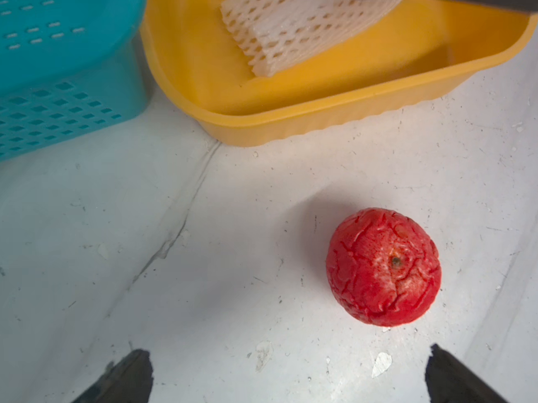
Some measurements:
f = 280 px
Camera view: the bare red apple at <382, 266> left or right of the gripper?

Right

Is the bare red apple at <382, 266> beyond where the jaws end up after a 0.03 m advance along their pointing direction? Write 1 for yes and 0 for no.

1

